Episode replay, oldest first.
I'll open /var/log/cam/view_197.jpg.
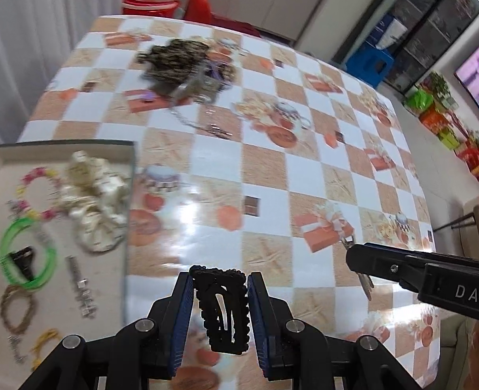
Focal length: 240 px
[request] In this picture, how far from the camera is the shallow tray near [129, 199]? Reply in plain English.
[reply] Roughly 8.9 inches.
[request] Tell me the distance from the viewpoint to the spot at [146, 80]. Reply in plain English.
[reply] Roughly 13.6 inches from the viewpoint.
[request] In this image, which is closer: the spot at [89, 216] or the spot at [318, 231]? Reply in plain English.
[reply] It's the spot at [89, 216].
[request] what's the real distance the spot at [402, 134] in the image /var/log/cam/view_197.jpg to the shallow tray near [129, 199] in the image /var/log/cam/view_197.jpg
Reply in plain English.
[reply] That's roughly 26.3 inches.
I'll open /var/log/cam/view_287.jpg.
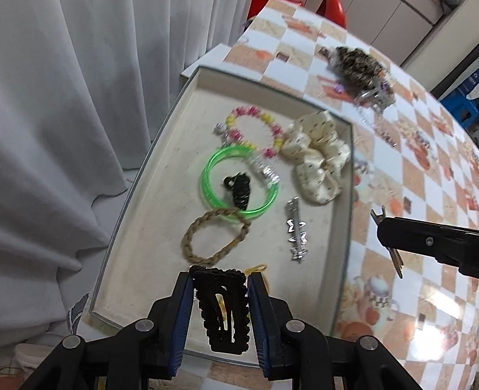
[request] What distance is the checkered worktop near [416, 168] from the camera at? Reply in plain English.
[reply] That's 14.0 inches.
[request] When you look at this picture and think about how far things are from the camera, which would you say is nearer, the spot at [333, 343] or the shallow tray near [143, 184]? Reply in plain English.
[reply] The spot at [333, 343] is closer.
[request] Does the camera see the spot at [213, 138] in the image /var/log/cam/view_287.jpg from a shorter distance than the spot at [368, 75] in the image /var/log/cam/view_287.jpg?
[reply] Yes
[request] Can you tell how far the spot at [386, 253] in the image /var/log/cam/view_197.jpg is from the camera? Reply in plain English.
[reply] 5.3 inches or so.
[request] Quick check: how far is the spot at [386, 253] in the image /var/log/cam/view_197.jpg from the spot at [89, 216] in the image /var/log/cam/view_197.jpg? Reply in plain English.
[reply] About 10.1 inches.
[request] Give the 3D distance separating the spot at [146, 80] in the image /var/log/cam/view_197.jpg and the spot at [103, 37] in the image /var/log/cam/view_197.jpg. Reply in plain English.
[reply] Around 7.1 inches.
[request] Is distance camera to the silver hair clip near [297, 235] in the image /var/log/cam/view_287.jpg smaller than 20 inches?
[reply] Yes
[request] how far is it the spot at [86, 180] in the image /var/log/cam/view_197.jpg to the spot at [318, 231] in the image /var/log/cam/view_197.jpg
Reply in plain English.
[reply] The distance is about 11.4 inches.
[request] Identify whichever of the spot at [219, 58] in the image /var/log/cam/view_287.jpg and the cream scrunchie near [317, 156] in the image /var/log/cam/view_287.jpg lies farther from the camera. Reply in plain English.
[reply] The spot at [219, 58] in the image /var/log/cam/view_287.jpg is the more distant one.
